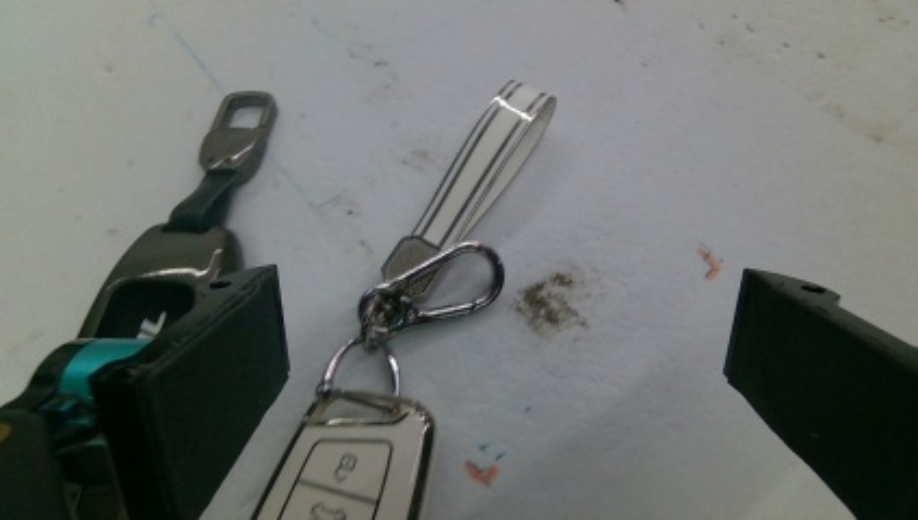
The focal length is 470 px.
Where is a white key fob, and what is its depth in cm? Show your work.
Location: (351, 471)
Edges: (286, 456), (429, 456)
Apparent size = 429 - 286 = 143 px
Physical size ≈ 3.4 cm
Distance = focal length * physical size / apparent size = 470 * 3.4 / 143 = 11.2 cm
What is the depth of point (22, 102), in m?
0.197
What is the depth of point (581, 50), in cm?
20.4
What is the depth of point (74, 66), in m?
0.207
